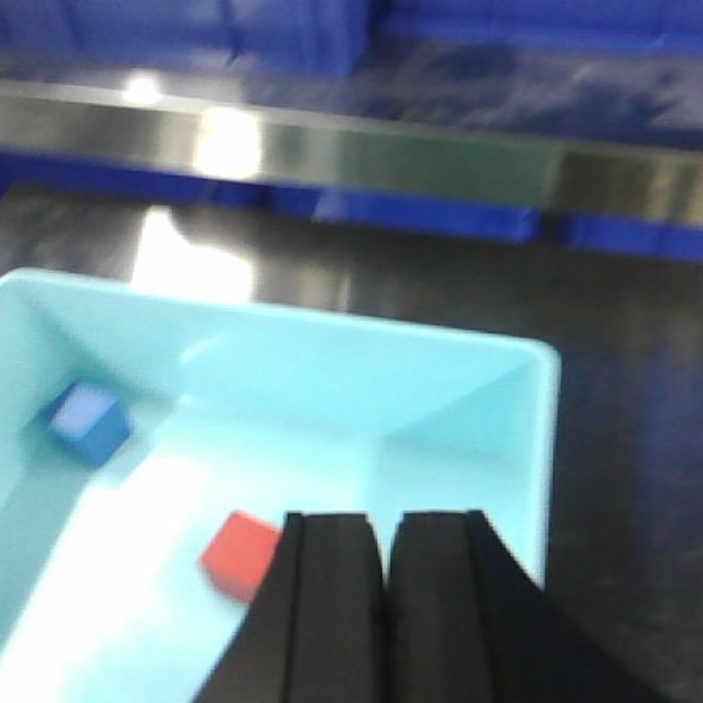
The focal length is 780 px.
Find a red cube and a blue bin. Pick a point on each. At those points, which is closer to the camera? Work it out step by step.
Red cube: pixel (236, 561), depth ≈ 39.1 cm
Blue bin: pixel (285, 35), depth ≈ 59.2 cm
Comparison: 39.1 < 59.2
Answer: red cube
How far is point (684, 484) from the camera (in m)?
0.47
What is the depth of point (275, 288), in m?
0.57
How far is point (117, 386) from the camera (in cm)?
50.0
